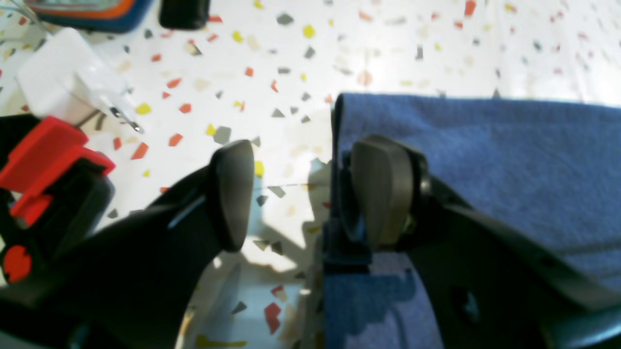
Can you tell how far the spot at pixel [407, 230] is from the camera? 8.2 cm
If I'm looking through this camera, how far away is the T-shirt at [485, 146]? 17.4 cm
Work out how far the spot at pixel [132, 188] is from the camera's viewpoint. 17.0 cm
Can you see whether the spot at pixel [572, 104] or the spot at pixel [264, 235] is farther from the camera? the spot at pixel [572, 104]
Do you think the spot at pixel [207, 24] or the spot at pixel [112, 200] is closer to the camera? the spot at pixel [112, 200]
